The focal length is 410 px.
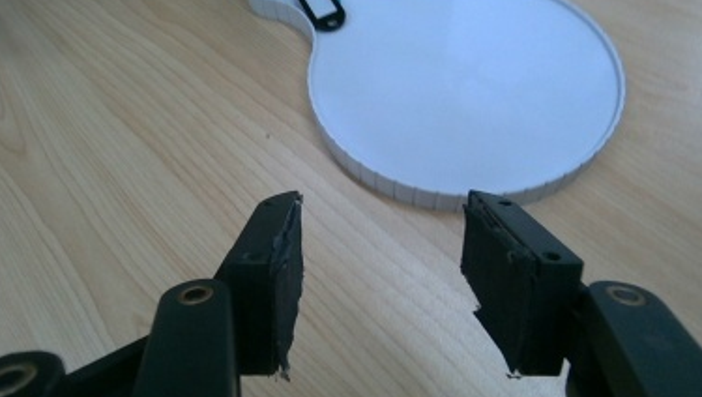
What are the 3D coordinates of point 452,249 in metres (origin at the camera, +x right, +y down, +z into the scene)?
(0.047, 0.024, 0.189)

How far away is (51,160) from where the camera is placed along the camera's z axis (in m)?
0.236

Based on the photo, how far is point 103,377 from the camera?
60mm

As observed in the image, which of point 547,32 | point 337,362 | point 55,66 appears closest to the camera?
point 337,362

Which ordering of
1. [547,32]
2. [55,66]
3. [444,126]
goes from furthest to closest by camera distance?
[55,66] → [547,32] → [444,126]

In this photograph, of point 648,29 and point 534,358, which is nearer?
point 534,358

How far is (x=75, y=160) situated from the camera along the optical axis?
0.234 m

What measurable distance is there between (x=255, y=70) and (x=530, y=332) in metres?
0.231

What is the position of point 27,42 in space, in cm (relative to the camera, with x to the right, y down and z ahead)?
(-23.5, -11.3, 29.2)

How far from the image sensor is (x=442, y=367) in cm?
16.5

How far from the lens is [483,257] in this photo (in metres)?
0.090

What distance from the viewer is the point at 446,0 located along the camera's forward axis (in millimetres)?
255

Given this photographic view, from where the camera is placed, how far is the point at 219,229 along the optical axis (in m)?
0.204

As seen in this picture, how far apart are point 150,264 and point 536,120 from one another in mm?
204

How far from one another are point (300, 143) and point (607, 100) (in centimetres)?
16.1

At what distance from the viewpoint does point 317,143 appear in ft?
0.737

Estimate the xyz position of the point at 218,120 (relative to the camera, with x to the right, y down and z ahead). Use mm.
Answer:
(-78, -46, 239)

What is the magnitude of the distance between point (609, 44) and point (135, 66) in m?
0.289

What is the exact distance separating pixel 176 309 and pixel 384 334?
0.124 m

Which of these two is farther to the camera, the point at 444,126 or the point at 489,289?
the point at 444,126

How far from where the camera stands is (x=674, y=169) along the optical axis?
19.8cm

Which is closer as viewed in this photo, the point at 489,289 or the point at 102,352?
the point at 489,289

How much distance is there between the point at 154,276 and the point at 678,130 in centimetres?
27.3
